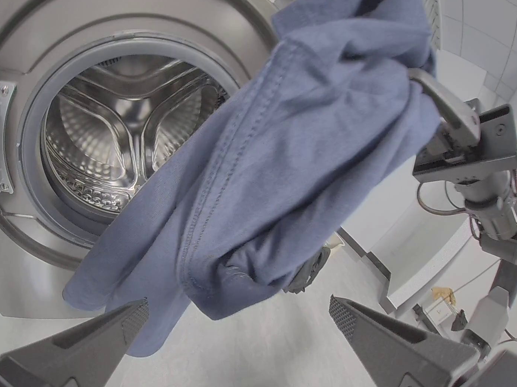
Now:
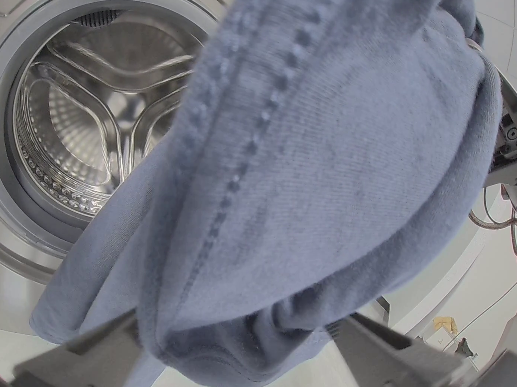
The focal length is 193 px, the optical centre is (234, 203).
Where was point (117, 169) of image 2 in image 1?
[130, 163]
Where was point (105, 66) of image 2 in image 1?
[110, 76]
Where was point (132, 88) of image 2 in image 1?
[137, 93]
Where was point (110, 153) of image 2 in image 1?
[124, 152]
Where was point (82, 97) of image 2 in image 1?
[93, 107]
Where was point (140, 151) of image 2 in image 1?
[151, 146]
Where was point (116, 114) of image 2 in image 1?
[123, 115]
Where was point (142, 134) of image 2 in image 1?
[152, 132]
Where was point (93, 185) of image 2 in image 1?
[110, 180]
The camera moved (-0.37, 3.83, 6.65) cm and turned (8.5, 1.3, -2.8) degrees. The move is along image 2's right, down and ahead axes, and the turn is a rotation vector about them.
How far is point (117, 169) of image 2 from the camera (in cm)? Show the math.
Match in image 1: (130, 163)
Lens distortion: too large to triangulate
Depth ≈ 44.5 cm
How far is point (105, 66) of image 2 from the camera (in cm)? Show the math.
Match in image 1: (110, 76)
Lens distortion: too large to triangulate
Depth ≈ 30.0 cm
